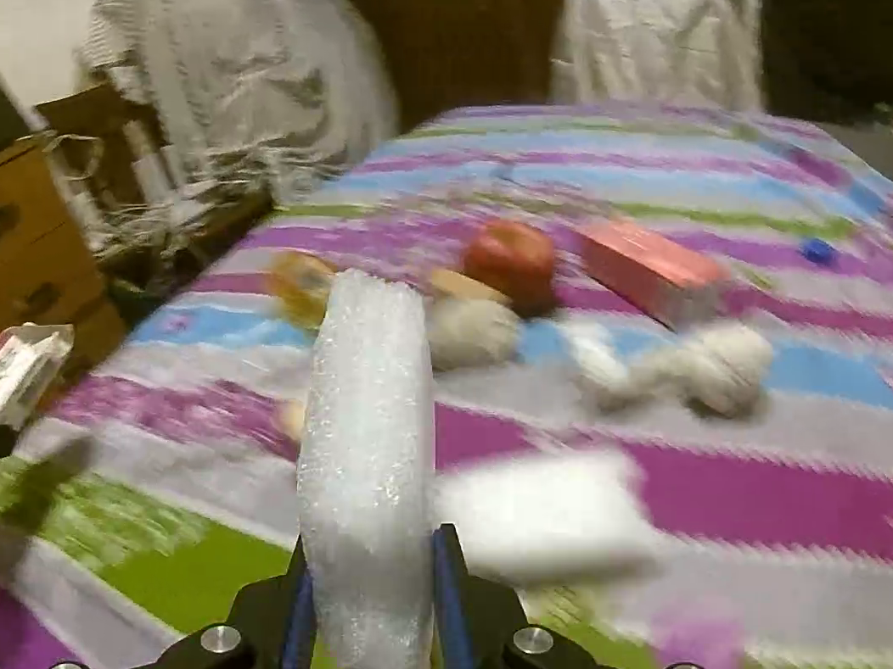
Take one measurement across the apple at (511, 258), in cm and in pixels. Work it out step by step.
Real size ≈ 7.0 cm
Opposite edges: (476, 232), (556, 292)
Size in the image = √((556 − 476)² + (292 − 232)²) = 100 px
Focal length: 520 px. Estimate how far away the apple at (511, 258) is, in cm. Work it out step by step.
Depth = focal length × real size / size in the image = 520 × 7.0 / 100 = 36.4 cm
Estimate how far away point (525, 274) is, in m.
0.339
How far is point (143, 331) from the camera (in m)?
0.491
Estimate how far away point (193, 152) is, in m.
1.316
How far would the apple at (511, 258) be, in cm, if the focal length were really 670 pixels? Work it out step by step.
Depth = focal length × real size / size in the image = 670 × 7.0 / 100 = 46.9 cm
